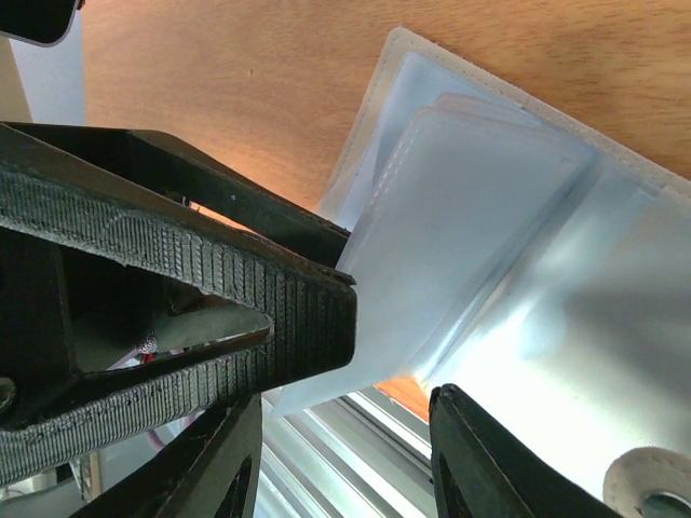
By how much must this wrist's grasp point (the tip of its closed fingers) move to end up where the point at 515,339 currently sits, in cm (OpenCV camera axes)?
(5.4, -0.8, 3.8)

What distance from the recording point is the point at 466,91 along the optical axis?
0.444ft

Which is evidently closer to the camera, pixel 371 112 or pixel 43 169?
pixel 43 169

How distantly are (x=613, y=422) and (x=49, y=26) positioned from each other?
0.178 meters

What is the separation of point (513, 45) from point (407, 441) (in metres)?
0.153

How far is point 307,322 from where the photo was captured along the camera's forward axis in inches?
2.94

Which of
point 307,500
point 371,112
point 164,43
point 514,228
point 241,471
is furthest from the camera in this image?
point 164,43

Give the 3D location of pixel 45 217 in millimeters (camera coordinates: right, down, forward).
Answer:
(-46, -6, 65)

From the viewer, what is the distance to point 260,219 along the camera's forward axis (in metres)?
0.112

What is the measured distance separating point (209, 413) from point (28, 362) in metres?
0.035

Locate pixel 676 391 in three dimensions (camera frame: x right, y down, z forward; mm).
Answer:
(82, 33, 103)

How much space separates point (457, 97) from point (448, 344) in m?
0.083

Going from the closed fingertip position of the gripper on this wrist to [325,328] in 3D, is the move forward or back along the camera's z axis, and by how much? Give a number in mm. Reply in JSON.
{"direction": "back", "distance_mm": 20}

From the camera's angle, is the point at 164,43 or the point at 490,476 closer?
the point at 490,476

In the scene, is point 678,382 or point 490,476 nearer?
point 490,476

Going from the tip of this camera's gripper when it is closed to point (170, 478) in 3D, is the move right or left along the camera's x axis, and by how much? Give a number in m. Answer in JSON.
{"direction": "left", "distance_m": 0.024}

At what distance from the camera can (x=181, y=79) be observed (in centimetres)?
29.0

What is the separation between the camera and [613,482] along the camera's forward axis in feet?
0.298

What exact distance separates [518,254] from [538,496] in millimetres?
86

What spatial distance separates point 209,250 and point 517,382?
10.9 cm

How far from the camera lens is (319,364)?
7.7 cm

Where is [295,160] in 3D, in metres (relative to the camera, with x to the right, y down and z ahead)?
(-0.023, -0.047, 0.207)

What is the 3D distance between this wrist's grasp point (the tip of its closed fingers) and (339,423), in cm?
12.2

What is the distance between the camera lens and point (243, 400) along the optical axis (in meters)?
0.084

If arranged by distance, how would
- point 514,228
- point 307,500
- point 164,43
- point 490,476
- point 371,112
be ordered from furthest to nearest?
point 164,43 → point 307,500 → point 371,112 → point 514,228 → point 490,476

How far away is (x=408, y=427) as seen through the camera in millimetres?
178

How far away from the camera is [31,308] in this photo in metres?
0.077
